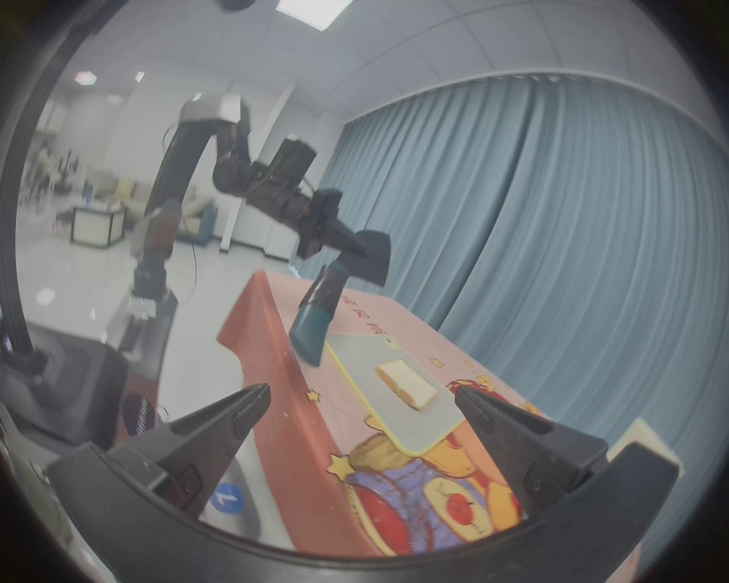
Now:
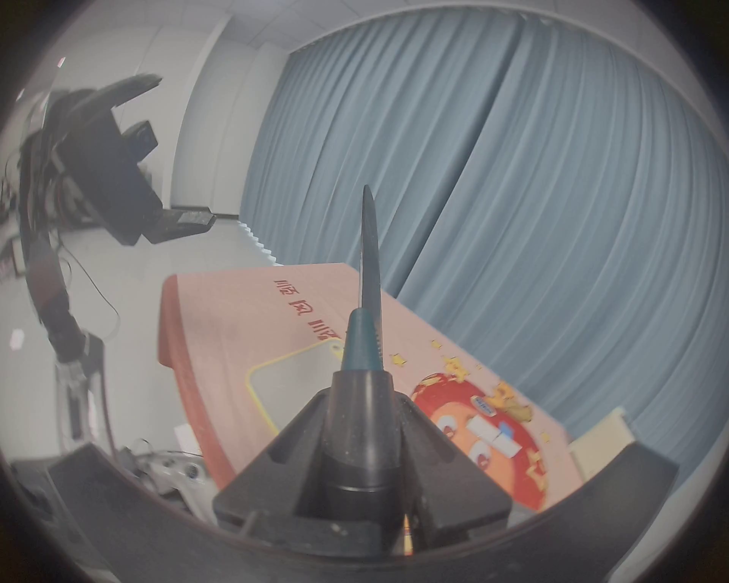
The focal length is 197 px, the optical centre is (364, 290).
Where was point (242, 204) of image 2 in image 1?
[292, 250]
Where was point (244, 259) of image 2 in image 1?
hidden
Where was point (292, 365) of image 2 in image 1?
[357, 341]
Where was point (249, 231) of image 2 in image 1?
[297, 273]
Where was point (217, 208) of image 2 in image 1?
[270, 250]
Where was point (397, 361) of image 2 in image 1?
[436, 363]
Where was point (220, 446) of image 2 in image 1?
[299, 370]
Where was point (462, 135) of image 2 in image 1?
[492, 198]
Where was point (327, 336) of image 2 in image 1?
[382, 333]
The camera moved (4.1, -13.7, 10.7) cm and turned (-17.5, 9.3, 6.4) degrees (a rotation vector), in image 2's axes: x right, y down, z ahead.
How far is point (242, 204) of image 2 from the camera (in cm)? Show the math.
Same point in image 1: (292, 250)
Lens distortion: too large to triangulate
Depth by eye ≈ 271.1 cm
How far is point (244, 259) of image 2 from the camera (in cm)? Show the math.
Same point in image 1: hidden, so can't triangulate
Depth by eye ≈ 196.5 cm
